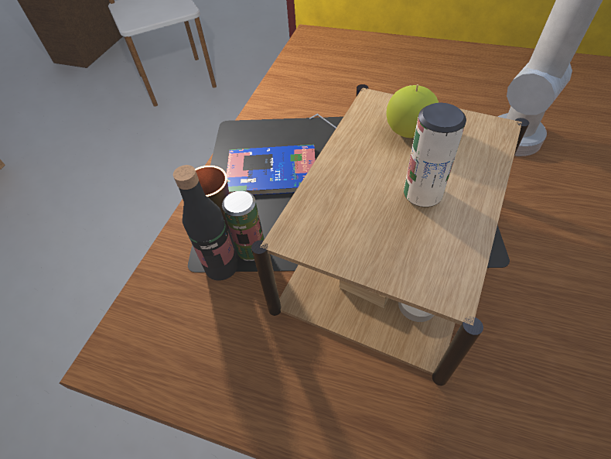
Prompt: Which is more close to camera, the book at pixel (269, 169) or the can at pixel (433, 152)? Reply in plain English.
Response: That's the can.

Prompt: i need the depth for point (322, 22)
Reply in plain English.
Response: About 48.8 inches.

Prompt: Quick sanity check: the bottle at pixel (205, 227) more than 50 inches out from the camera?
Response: Nope

